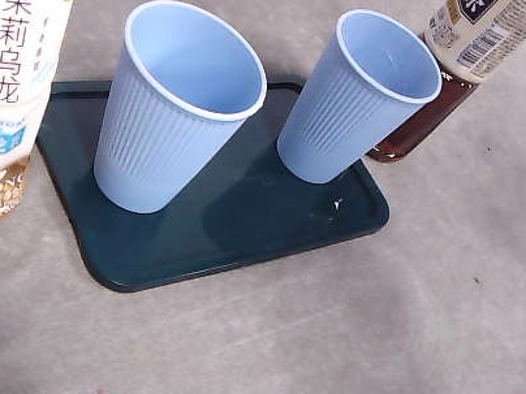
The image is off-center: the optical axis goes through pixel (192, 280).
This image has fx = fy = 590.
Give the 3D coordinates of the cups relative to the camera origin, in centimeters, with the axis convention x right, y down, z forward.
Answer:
[-0.7, -8.8, 29.4]
